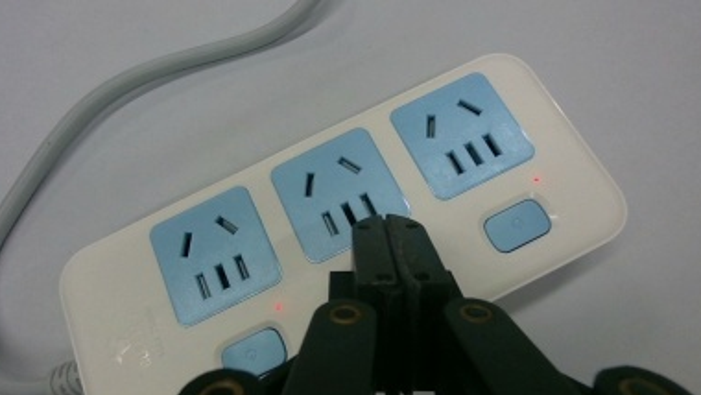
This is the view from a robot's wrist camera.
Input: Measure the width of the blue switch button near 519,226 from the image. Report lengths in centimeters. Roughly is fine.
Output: roughly 1cm
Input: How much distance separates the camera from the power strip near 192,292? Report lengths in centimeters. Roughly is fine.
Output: roughly 12cm
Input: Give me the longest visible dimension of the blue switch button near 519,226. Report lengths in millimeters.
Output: roughly 18mm
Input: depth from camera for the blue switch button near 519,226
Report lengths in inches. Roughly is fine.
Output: roughly 5in
